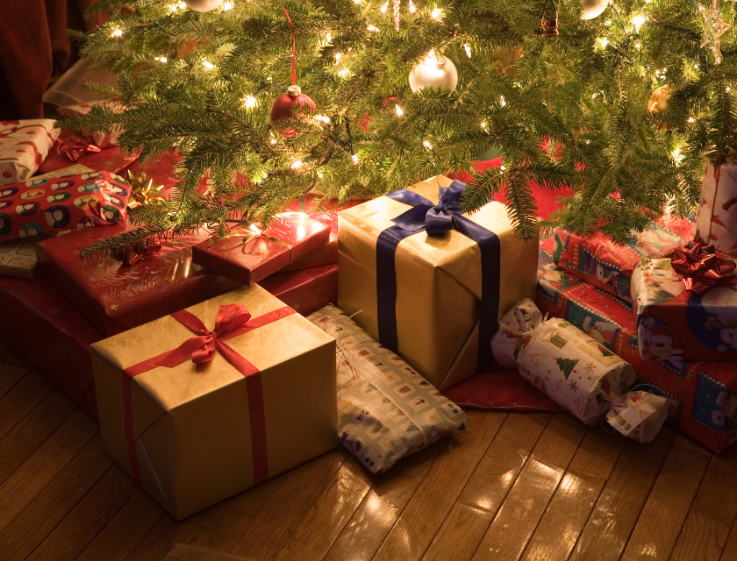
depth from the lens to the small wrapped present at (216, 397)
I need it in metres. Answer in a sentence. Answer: I'd say 1.28 m.
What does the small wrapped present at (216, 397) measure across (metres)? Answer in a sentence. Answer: It's about 0.22 m across.
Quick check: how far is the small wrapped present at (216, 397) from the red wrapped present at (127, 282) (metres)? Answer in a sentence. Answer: The distance is about 0.26 m.
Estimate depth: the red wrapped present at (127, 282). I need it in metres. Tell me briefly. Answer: Approximately 1.46 m.
